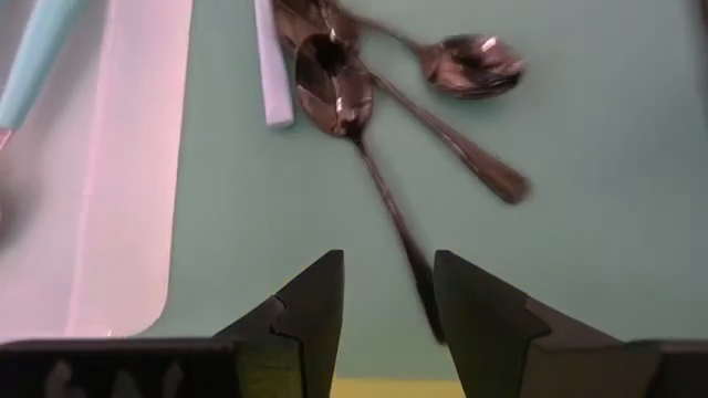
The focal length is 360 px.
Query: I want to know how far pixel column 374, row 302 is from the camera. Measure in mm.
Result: 181
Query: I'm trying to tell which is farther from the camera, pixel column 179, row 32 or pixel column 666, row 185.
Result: pixel column 179, row 32
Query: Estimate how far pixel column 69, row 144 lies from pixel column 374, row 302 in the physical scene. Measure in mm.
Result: 200
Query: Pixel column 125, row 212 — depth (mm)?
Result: 199
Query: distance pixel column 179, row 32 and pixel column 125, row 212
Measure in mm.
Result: 114
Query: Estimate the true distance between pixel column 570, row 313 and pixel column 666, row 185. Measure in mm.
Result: 85
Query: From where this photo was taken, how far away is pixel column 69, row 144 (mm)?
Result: 209
